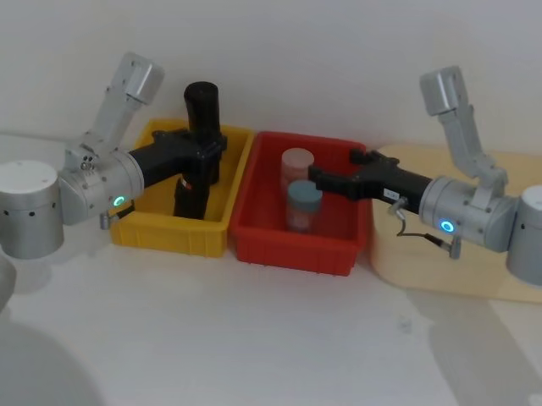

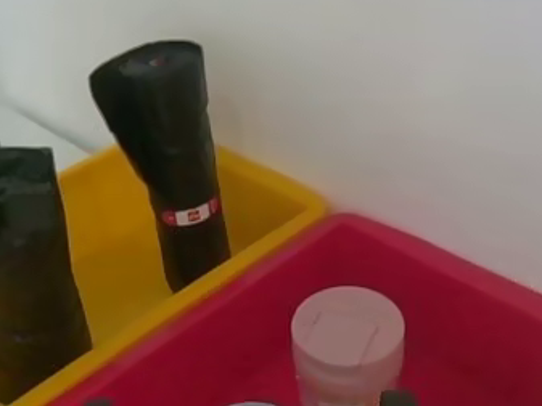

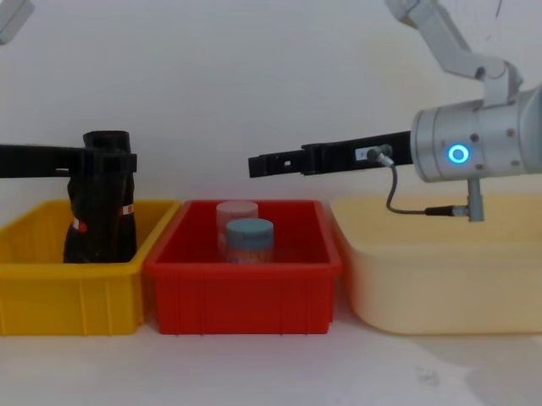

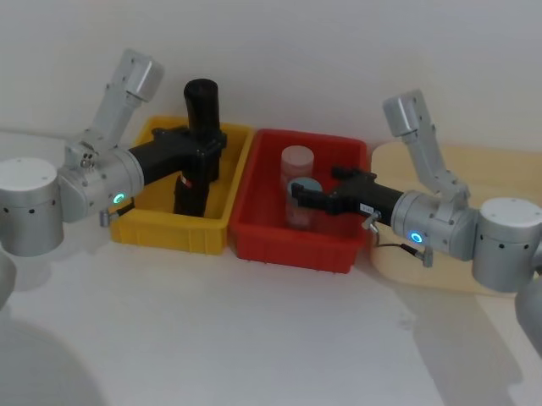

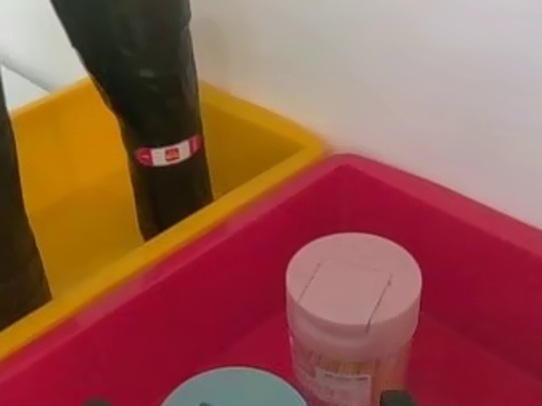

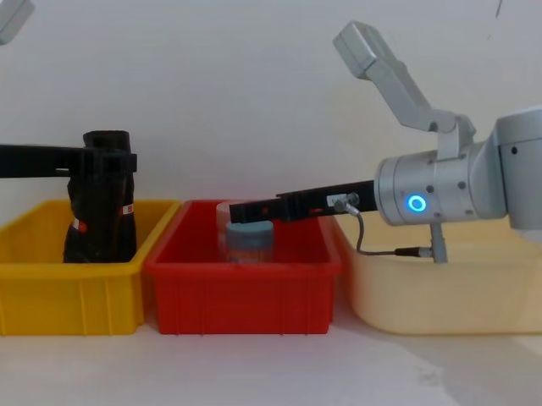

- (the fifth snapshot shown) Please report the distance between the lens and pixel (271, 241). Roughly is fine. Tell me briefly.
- Pixel (271, 241) sits about 303 mm away.
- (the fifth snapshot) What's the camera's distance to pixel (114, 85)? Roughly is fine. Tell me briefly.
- The depth is 300 mm.
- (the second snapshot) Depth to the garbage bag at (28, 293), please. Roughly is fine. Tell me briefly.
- About 293 mm from the camera.
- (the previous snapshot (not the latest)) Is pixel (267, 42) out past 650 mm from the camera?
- No
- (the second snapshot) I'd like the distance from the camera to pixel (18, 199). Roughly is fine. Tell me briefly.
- Approximately 261 mm.
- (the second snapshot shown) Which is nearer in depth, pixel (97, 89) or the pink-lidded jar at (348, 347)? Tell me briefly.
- Should be the pink-lidded jar at (348, 347).
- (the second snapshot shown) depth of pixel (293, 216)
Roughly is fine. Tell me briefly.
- Around 398 mm.
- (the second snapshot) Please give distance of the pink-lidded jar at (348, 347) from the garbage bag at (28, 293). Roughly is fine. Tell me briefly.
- approx 153 mm
